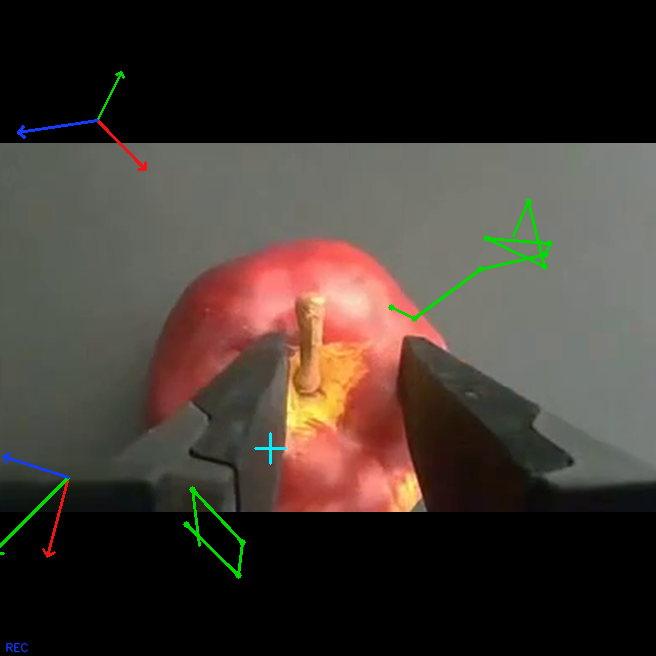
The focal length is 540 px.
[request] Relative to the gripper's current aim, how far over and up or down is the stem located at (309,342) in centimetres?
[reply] 0.9 centimeters to the left and 0.6 centimeters up.
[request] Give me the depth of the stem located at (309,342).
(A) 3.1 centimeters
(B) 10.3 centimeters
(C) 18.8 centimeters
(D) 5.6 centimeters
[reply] (B)
